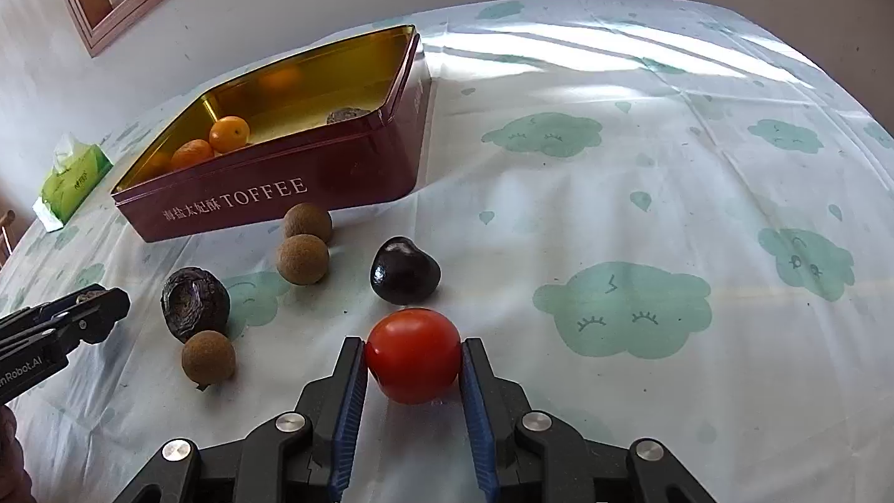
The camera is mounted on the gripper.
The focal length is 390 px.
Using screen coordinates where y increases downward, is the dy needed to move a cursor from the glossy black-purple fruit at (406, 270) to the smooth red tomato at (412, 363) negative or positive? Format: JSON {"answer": "positive"}
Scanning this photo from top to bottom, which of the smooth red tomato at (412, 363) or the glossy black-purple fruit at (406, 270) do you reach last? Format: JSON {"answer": "the smooth red tomato"}
